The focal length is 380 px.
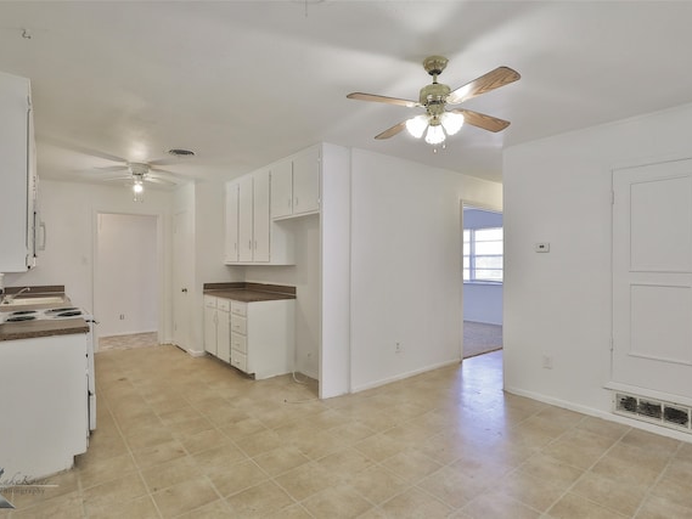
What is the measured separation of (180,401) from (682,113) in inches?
186

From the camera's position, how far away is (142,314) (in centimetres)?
669

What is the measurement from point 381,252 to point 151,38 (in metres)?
2.76

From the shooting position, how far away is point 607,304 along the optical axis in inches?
124

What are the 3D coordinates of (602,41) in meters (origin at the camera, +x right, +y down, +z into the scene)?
(1.31, -1.11, 1.95)

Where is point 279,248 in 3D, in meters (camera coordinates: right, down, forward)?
(-0.78, -0.13, 4.45)

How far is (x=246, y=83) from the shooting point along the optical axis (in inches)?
95.2

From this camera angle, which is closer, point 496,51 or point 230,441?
point 496,51

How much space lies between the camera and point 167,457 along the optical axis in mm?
2562

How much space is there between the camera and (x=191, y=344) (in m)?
5.36

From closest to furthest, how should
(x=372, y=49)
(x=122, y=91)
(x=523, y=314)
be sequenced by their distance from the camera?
(x=372, y=49) < (x=122, y=91) < (x=523, y=314)

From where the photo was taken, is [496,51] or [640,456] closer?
[496,51]

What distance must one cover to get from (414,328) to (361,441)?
1815mm

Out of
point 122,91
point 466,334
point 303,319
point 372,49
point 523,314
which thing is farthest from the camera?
point 466,334

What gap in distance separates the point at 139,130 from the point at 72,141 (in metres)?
0.79

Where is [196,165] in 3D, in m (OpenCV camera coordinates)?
(-1.74, -1.09, 4.45)

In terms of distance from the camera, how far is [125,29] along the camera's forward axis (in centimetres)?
185

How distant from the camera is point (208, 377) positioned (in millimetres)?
4319

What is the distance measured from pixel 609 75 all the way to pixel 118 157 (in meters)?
4.35

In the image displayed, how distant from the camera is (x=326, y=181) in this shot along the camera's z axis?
144 inches

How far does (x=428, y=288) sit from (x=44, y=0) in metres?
3.97

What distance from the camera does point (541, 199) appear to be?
11.8 feet

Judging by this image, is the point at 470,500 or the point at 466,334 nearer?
the point at 470,500
